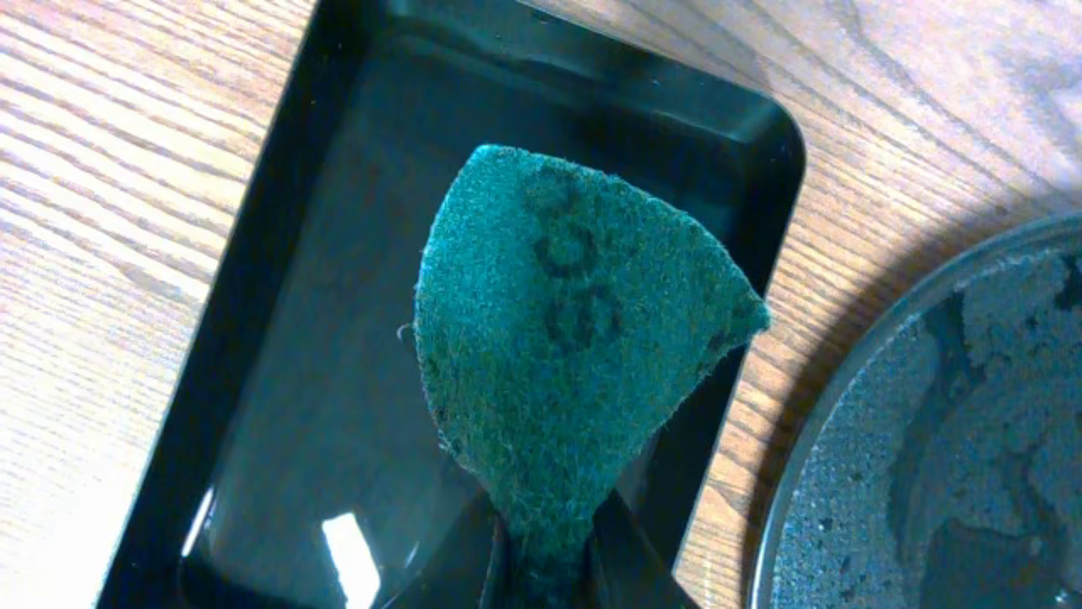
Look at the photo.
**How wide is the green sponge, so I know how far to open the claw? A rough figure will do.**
around 40 mm

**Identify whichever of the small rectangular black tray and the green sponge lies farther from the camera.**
the small rectangular black tray

